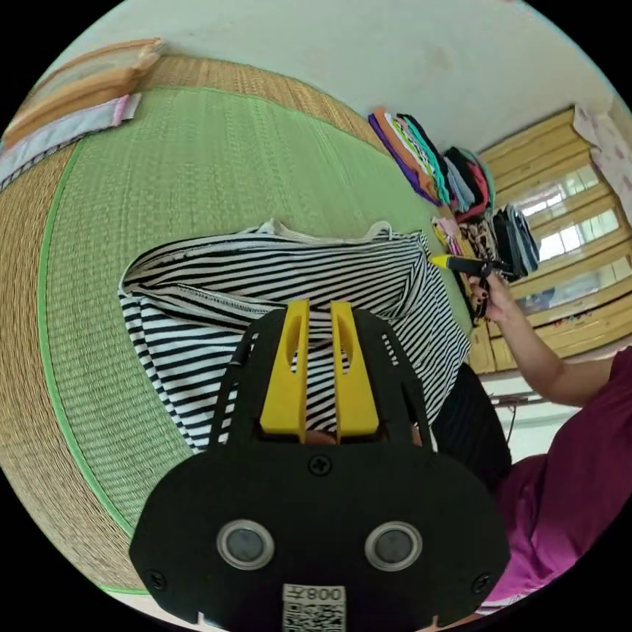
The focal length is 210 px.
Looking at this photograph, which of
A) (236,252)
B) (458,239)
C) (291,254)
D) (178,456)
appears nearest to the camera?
(178,456)

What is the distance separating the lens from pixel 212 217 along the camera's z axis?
0.284 meters

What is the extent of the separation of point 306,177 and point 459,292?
887mm

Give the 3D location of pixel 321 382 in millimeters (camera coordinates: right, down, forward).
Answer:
(8, 100, 301)

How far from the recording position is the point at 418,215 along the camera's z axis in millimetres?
833

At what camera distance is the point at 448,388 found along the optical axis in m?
0.522

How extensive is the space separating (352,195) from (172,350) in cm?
57.5

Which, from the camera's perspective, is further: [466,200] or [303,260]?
[466,200]

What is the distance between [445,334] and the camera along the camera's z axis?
0.592 meters

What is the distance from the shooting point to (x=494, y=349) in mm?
2024

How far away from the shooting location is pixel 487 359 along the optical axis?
2118mm

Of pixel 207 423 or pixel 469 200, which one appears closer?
pixel 207 423

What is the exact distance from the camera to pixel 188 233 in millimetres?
257

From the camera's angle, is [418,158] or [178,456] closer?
[178,456]

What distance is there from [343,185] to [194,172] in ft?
1.322

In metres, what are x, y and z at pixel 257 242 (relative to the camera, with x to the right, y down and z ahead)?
(-0.093, -0.116, 0.305)

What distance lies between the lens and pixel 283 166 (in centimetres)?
40.1

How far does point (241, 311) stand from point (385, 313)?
31.4 cm

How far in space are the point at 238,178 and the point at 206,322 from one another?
29.1 cm

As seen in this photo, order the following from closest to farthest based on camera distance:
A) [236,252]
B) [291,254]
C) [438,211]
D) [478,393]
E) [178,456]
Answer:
[178,456] < [236,252] < [291,254] < [478,393] < [438,211]

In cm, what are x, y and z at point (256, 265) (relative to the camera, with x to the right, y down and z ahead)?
(-9.1, -7.7, 30.0)

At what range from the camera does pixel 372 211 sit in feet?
1.874
